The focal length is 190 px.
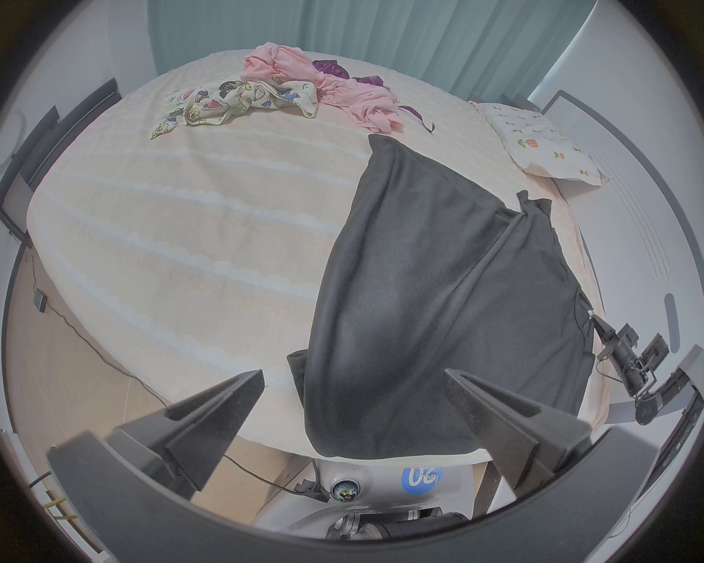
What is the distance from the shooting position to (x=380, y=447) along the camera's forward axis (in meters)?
0.133

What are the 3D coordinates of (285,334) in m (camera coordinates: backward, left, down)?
(-0.153, 0.056, 0.045)

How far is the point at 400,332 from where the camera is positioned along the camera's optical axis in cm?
17.0

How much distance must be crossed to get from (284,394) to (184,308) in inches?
4.70

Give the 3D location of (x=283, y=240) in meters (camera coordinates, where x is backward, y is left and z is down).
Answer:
(-0.185, 0.069, -0.041)

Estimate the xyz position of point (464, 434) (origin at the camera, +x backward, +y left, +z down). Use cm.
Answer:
(-14.9, -12.1, 16.3)

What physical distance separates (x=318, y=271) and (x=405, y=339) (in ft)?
0.343

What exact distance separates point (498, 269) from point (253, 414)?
1.122ft

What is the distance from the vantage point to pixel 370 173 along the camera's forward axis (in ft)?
0.773

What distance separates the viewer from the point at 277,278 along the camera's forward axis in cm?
17.0

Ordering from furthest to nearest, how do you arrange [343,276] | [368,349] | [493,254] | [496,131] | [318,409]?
[496,131] → [493,254] → [343,276] → [368,349] → [318,409]

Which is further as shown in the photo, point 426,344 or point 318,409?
point 426,344

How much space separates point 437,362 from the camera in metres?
0.168

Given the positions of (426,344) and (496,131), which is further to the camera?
(496,131)

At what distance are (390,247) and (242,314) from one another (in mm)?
162

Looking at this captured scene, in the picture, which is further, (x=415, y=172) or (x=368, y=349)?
(x=415, y=172)

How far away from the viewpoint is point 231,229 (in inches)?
6.99

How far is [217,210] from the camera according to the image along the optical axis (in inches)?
7.12

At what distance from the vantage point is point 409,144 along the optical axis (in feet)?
1.017

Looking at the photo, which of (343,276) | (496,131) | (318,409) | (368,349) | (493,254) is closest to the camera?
(318,409)

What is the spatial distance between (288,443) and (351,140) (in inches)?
15.80

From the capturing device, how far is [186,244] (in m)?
0.160

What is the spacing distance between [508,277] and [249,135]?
0.461 meters
